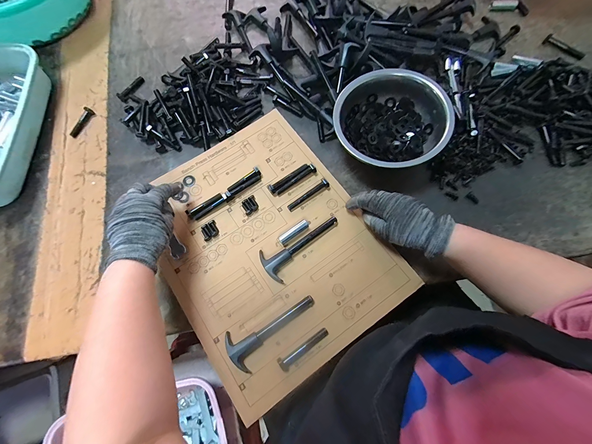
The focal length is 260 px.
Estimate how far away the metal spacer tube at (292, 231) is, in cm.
39.9
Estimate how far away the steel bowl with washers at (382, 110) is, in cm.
42.6
